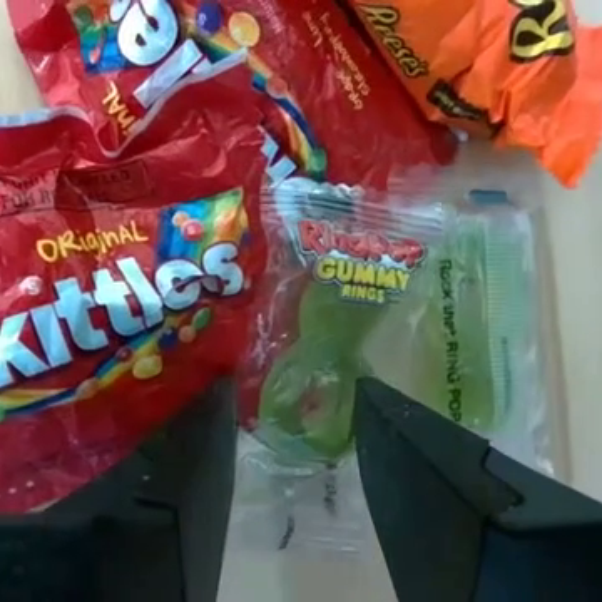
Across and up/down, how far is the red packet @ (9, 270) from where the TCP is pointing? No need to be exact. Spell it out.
Forty-four millimetres left / thirty-four millimetres up
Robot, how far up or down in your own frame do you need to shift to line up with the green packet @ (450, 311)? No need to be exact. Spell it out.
Seventeen millimetres up
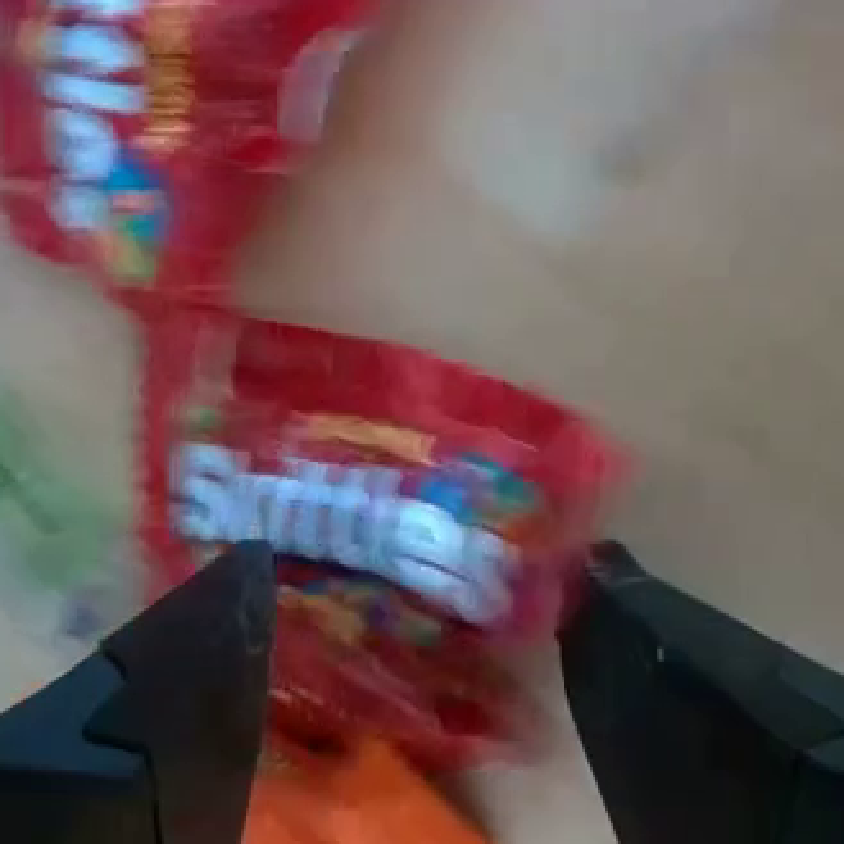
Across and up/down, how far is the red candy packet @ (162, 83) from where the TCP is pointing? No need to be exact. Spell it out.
Thirty-three millimetres left / sixty-one millimetres up
